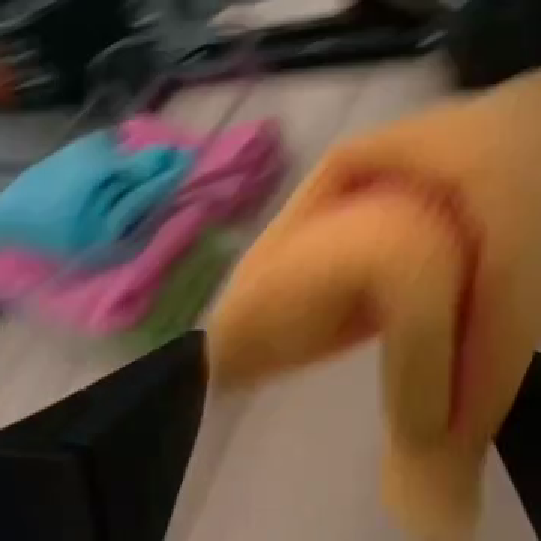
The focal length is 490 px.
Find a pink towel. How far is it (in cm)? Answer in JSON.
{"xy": [101, 301], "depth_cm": 28.7}
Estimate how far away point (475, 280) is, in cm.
7.8
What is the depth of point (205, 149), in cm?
39.8
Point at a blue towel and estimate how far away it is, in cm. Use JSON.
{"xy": [87, 193], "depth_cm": 28.7}
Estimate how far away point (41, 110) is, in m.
2.728
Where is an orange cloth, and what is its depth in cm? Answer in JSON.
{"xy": [412, 250], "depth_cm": 7.6}
